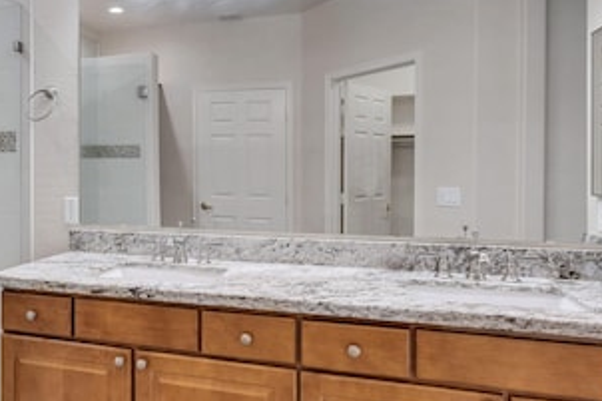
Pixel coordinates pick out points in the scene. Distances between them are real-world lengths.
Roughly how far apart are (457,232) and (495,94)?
0.50 metres

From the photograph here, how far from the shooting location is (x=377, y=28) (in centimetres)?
214

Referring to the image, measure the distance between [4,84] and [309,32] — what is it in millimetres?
1391

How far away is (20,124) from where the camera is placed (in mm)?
2296

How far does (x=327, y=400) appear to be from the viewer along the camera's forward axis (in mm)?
1591

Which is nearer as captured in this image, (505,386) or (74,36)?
(505,386)

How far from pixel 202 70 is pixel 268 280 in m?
0.94

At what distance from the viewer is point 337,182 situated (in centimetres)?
217

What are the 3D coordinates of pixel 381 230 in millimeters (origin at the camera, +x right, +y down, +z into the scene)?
(275, 109, 2139)

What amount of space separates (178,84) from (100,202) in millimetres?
619

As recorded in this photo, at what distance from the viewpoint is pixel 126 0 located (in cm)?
222

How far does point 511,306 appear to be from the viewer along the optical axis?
1.66 m

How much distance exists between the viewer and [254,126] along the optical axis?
2202mm

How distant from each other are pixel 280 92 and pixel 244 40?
261mm

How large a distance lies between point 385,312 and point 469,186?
750 millimetres

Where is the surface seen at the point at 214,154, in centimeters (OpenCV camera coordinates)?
(-37, -19, 222)

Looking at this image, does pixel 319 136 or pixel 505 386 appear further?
pixel 319 136

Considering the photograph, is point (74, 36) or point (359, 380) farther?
point (74, 36)

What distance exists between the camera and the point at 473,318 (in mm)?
1522

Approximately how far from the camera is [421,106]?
212cm

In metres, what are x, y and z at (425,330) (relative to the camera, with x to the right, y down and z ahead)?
(0.31, 0.34, 1.56)
